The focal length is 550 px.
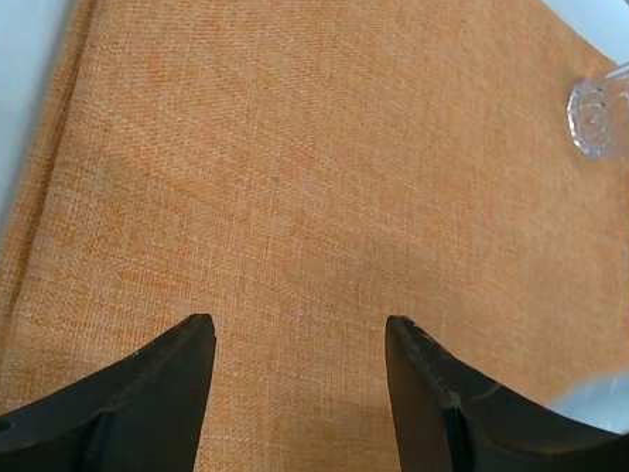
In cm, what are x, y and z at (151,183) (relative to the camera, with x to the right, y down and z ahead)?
(-6.2, -2.0, 21.3)

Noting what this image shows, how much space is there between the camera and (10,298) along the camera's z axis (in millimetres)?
178

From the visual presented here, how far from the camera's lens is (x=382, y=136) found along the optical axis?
0.999 ft

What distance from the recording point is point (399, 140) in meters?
0.312

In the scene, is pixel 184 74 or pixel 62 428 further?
pixel 184 74

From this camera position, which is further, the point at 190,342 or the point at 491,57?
the point at 491,57

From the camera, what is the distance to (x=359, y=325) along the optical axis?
0.891 feet

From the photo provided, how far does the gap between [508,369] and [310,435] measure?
16.0 cm

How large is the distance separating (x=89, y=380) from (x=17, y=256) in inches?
4.14

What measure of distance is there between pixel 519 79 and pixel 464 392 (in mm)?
357

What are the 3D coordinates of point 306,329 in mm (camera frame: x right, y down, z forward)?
(-4, 43, 251)

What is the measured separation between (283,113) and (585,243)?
28.7cm

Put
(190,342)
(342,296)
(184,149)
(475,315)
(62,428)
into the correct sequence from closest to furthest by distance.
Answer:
(62,428)
(190,342)
(184,149)
(342,296)
(475,315)

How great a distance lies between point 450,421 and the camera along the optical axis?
0.256ft

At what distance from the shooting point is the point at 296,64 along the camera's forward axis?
0.897 ft

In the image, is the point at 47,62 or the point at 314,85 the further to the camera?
the point at 314,85

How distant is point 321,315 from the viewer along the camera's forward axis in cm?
25.8

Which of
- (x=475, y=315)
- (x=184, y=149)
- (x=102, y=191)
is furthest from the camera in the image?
(x=475, y=315)

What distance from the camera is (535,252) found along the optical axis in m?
0.377

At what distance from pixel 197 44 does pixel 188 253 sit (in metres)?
0.088

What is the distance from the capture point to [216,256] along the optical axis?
0.752 feet

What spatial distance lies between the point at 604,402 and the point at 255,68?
35.7 cm

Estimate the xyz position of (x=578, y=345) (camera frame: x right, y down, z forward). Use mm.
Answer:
(194, 80, 395)
